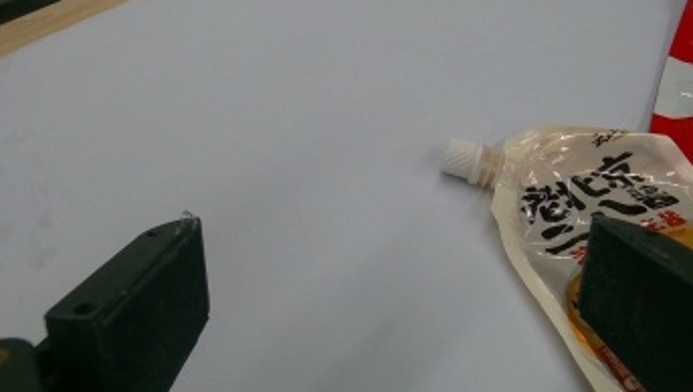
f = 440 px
Am I right that the spot at [388, 273] is closer to the camera than the spot at [257, 106], or not? -> Yes
Quick one: depth of the spot at [112, 158] (inches)? -> About 9.5 in
Report the depth value at the spot at [324, 11]. (Unit: inches) -> About 12.5 in
Okay, how far behind the spot at [691, 344] does the spot at [205, 241] sit (inches)? -> About 5.4 in
